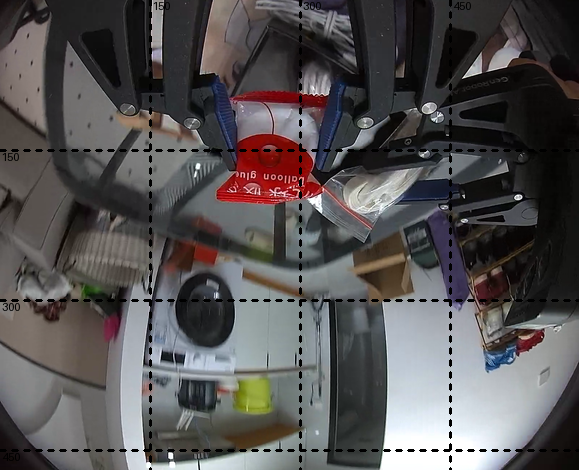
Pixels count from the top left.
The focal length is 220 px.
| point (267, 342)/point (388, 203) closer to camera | Point (388, 203). |
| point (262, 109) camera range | 0.10 metres. |
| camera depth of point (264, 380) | 1.40 metres. |
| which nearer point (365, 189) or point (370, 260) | Point (365, 189). |
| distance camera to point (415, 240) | 1.10 metres. |
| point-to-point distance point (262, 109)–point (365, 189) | 0.08 metres. |
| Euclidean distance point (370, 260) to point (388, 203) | 1.14 metres. |
